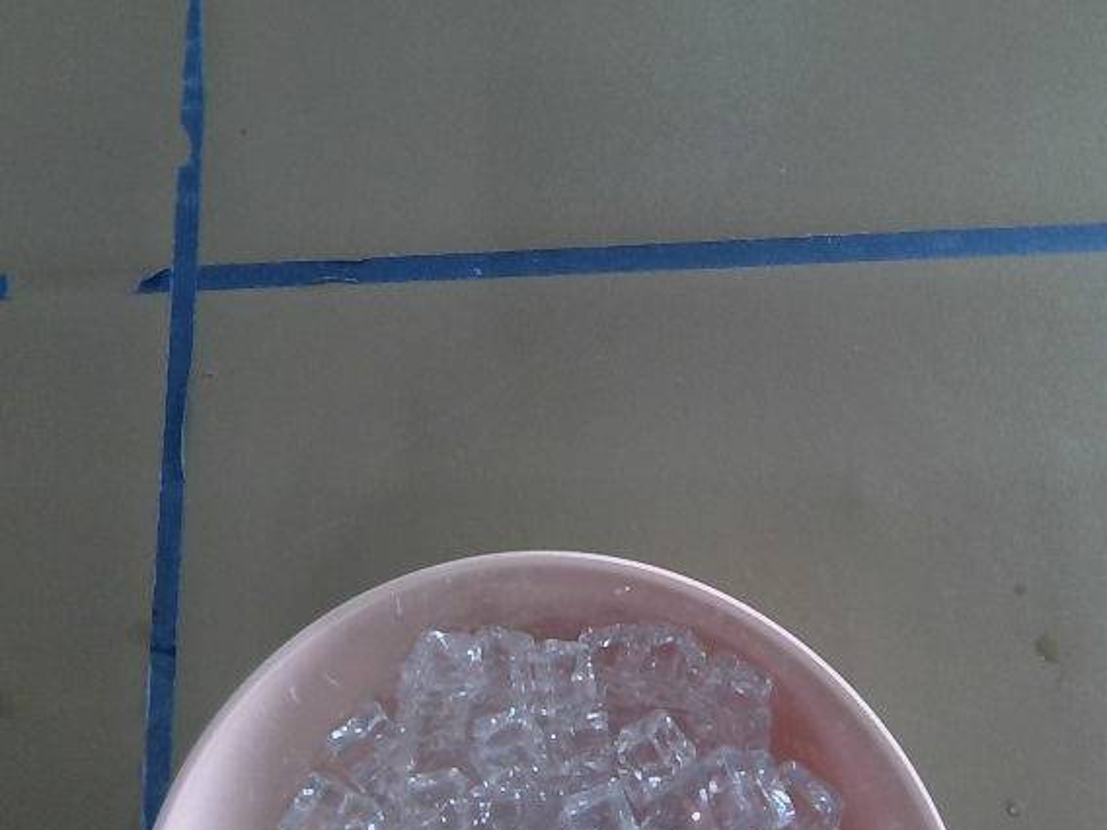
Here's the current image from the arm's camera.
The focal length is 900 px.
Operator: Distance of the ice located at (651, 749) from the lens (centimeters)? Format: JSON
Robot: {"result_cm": 26.6}
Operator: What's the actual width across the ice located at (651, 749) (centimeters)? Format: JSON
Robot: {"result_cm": 2.3}
